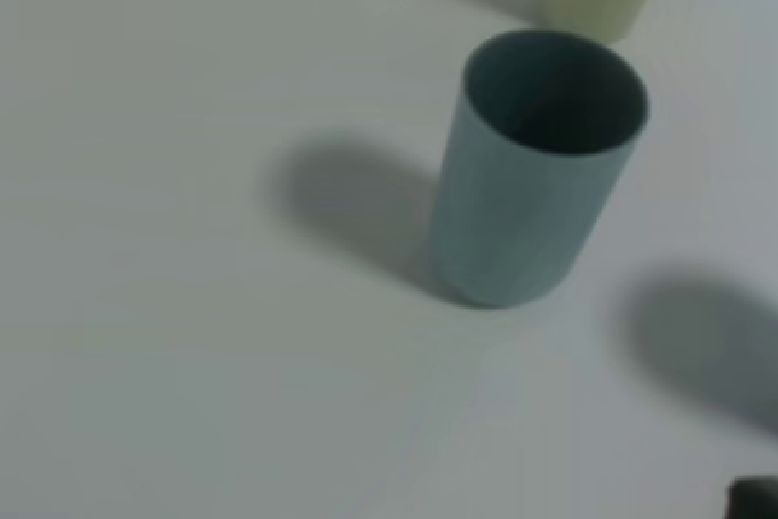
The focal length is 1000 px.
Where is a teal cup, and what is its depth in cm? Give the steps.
Location: (552, 114)
Opposite edges: (507, 306), (569, 35)
Size in the image = sqrt((569 - 507)**2 + (306 - 35)**2) = 278 px
Real size ~ 10.7 cm
Depth = focal length * real size / size in the image = 1000 * 10.7 / 278 = 38.5 cm
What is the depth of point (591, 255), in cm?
44.2
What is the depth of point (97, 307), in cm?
40.8
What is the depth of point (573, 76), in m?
0.39
